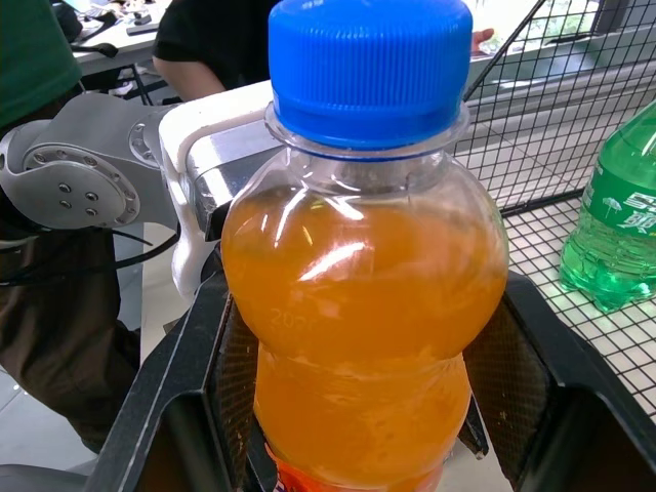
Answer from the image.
<question>Say how far the spot at pixel (325, 189) is from the spot at pixel (405, 453).
1. 5.9cm
2. 12.0cm</question>
<answer>1</answer>
<question>Depth of the spot at pixel (325, 189) from the viewer?
1. 3.6cm
2. 20.0cm
3. 11.3cm
4. 6.4cm</question>
<answer>4</answer>
<question>Determine the distance from the spot at pixel (520, 475) to the spot at pixel (355, 190).
1. 5.5cm
2. 3.0cm</question>
<answer>1</answer>
<question>Which is closer to where the photo was taken from, the spot at pixel (355, 190) or the spot at pixel (81, 176)?
1. the spot at pixel (355, 190)
2. the spot at pixel (81, 176)</question>
<answer>1</answer>
